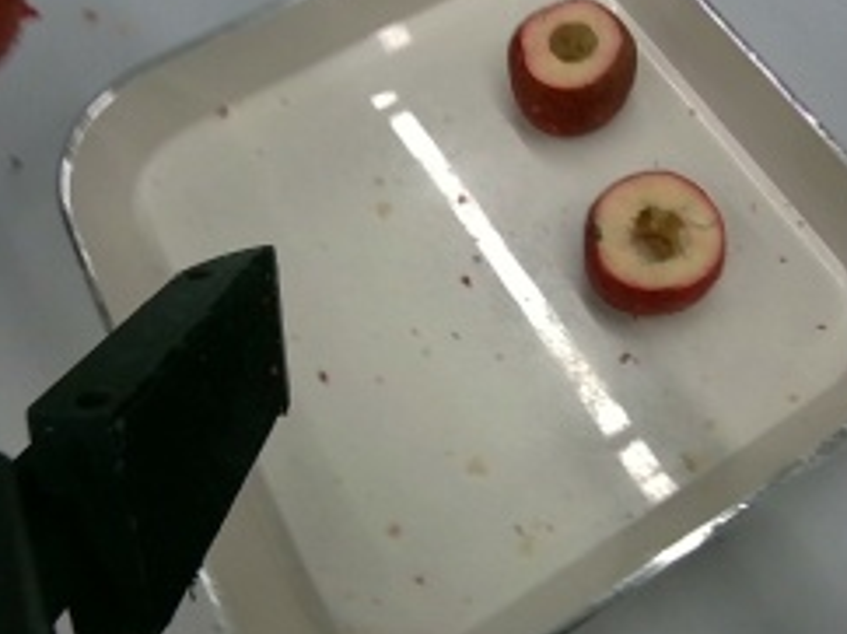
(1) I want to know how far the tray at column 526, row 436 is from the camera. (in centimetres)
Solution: ~15.5 cm
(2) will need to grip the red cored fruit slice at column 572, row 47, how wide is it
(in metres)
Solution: ~0.030 m
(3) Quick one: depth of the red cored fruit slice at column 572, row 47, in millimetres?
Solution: ~177 mm
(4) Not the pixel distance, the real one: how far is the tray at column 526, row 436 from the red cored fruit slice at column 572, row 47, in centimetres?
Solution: ~8.8 cm
